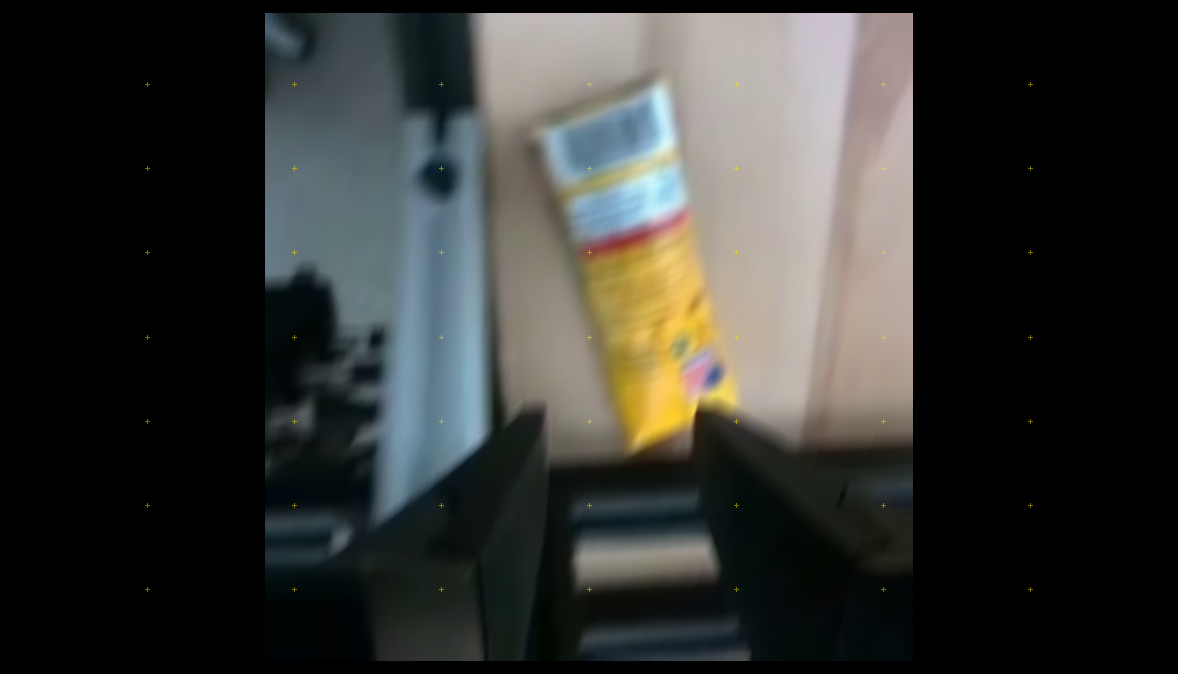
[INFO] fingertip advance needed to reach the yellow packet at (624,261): 6 cm
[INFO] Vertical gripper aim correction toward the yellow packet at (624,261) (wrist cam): up
